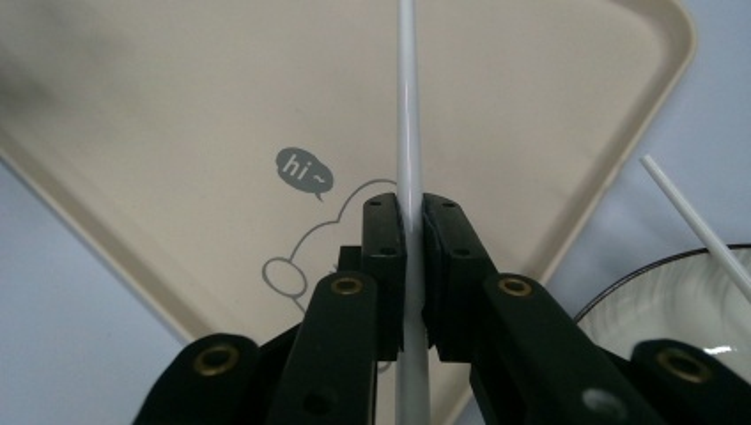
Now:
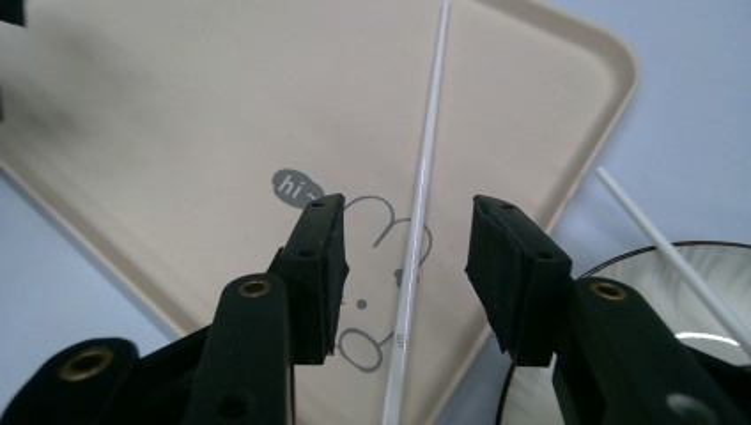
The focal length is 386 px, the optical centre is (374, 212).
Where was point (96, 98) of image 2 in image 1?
[87, 65]
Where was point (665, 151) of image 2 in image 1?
[719, 133]
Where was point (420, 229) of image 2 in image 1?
hidden
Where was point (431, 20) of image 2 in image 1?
out of view
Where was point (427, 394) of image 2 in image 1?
[440, 398]
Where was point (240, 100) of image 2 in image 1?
[241, 68]
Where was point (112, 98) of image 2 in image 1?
[104, 65]
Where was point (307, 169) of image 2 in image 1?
[313, 148]
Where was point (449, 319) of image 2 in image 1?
hidden
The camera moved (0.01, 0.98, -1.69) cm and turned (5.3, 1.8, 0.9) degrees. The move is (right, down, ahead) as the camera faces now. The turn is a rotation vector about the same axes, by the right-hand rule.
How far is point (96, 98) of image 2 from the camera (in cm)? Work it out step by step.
In image 1: (87, 65)
Lens distortion: small
Without the rotation = (87, 65) rotated by (-5.3, -1.8, -0.9) degrees = (75, 106)
Shift in x = 75 − 96 = -21 px
Pixels from centre = 75 − 374 = -299 px
Depth = (focal length × move right − pixels from centre × move ahead) / shift = (386 × 0.01 − (-299) × (-1.69)) / (-21) = (3.86 − 505.31) / (-21) = -501.45 / (-21) = 23.9 cm
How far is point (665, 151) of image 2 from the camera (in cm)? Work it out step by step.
In image 1: (719, 133)
Lens distortion: small
Without the rotation = (719, 133) rotated by (-5.3, -1.8, -0.9) degrees = (692, 166)
Shift in x = 692 − 665 = 27 px
Pixels from centre = 692 − 374 = 318 px
Depth = (focal length × move right − pixels from centre × move ahead) / shift = (386 × 0.01 − 318 × (-1.69)) / 27 = (3.86 − (-537.42)) / 27 = 541.28 / 27 = 20.0 cm
